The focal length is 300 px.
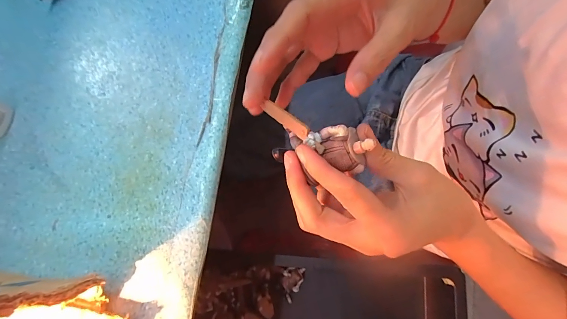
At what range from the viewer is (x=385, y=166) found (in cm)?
18.5

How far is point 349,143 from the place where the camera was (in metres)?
0.174

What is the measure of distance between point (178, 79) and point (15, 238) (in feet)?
0.628

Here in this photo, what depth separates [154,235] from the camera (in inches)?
9.70

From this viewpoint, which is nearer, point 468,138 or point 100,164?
point 100,164

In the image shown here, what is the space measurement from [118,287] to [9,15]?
0.287 metres

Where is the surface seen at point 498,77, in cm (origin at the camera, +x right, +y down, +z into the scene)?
(18.3, -7.0, 25.2)

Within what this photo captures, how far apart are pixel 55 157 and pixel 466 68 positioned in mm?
406

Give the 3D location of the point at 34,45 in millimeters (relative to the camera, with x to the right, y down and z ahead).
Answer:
(-240, -110, 286)

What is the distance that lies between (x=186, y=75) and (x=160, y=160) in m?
0.083

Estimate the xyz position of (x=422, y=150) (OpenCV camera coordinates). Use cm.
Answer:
(18.2, -1.2, 38.8)

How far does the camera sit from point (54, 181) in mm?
259

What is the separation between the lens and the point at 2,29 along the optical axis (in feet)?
0.948

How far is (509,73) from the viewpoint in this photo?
237 mm

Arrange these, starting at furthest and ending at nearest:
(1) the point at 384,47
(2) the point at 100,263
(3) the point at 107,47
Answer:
(3) the point at 107,47, (2) the point at 100,263, (1) the point at 384,47

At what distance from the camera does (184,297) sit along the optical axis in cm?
23.8

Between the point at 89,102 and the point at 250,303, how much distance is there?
1.304 ft

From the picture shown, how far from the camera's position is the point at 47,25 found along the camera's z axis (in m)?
0.290

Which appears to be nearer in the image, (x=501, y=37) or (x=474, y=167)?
(x=501, y=37)

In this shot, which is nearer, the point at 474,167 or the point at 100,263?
the point at 100,263

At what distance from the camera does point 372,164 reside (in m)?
0.184

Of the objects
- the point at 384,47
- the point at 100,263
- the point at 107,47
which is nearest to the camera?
the point at 384,47

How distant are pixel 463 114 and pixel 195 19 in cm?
28.9
